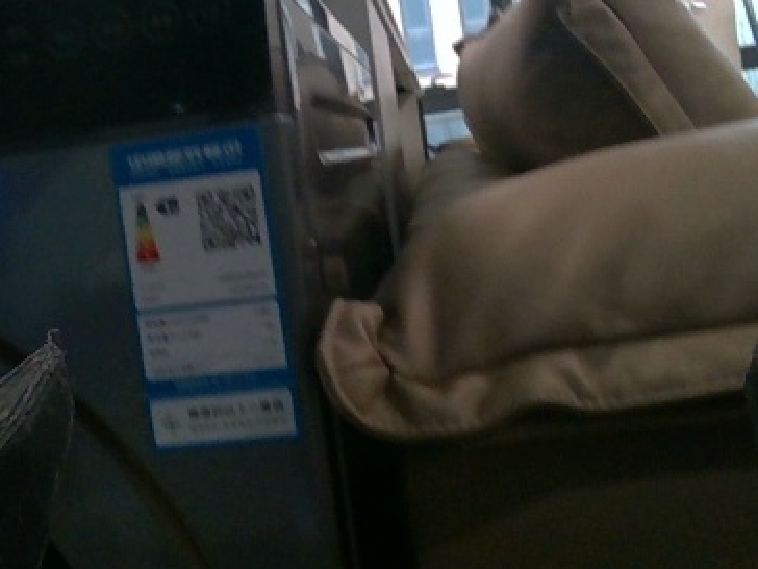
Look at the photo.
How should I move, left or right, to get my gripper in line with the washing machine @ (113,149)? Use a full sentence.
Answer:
The lateral correction needed for the washing machine is to the left.
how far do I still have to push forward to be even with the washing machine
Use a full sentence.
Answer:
Along the gripper's pointing direction, the washing machine lies ahead of the fingertips by 233 mm.
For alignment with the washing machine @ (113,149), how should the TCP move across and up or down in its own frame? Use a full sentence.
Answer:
The alignment correction needed for the washing machine @ (113,149) in gripper coordinates is 96 mm to the left and 96 mm down.
